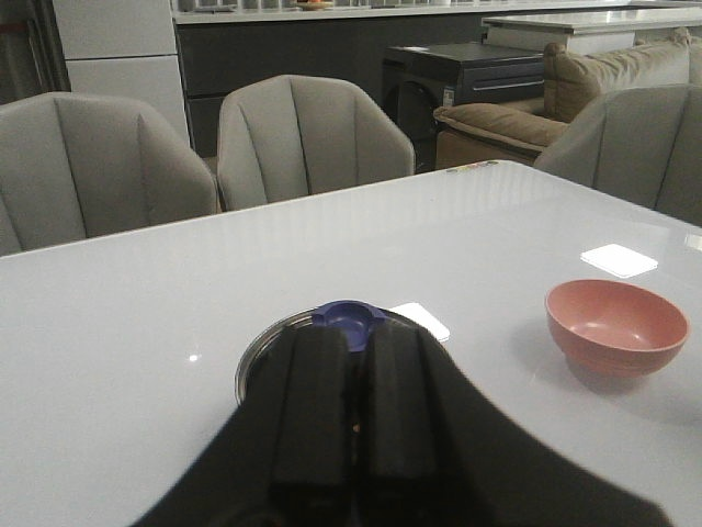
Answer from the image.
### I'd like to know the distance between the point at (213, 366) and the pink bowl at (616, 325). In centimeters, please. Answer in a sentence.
Measured point to point, the point at (213, 366) and the pink bowl at (616, 325) are 43.8 centimeters apart.

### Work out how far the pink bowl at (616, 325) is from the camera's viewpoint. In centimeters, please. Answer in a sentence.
The z-distance from the camera to the pink bowl at (616, 325) is 59.2 centimeters.

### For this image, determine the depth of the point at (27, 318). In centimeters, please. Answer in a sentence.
The distance from the camera to the point at (27, 318) comes out to 65.5 centimeters.

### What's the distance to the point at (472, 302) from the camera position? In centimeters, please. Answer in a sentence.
The range from the camera to the point at (472, 302) is 67.8 centimeters.

